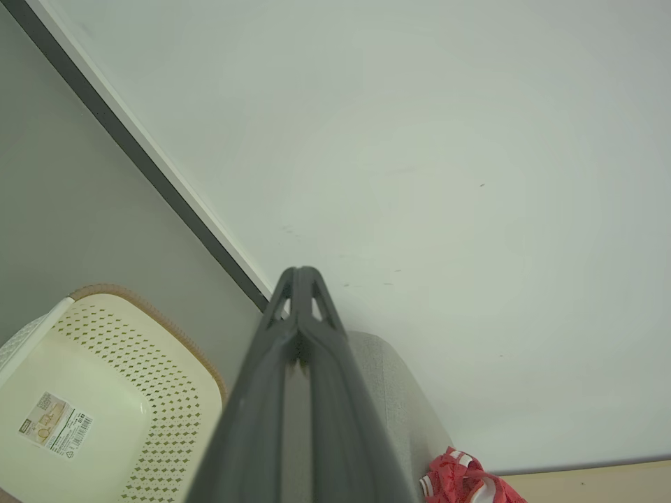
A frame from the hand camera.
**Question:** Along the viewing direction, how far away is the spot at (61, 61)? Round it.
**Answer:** 0.54 meters.

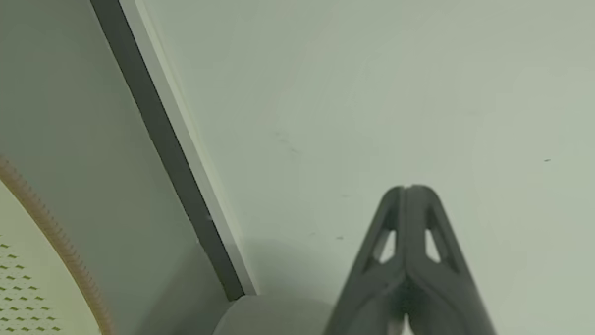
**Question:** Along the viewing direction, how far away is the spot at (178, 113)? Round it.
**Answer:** 0.75 meters.

